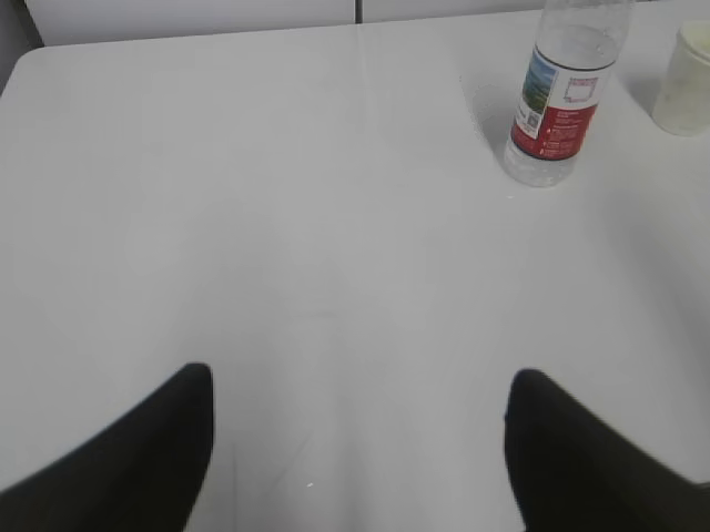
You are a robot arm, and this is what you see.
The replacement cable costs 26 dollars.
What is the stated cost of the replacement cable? 26 dollars.
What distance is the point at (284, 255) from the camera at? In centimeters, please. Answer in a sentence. The camera's distance to the point at (284, 255) comes out to 43.4 cm.
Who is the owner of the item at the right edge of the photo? The photo cannot show that.
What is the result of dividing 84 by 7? Dividing 84 by 7 gives 12.
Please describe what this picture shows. The picture shows a white surface with a labelled bottle and a pale cup-like container near the upper right, and two dark gripper fingers at the bottom.
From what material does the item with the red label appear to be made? It appears to be made of clear plastic.
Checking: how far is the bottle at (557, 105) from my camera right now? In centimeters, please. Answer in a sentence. The distance from the camera to the bottle at (557, 105) is 41.6 cm.
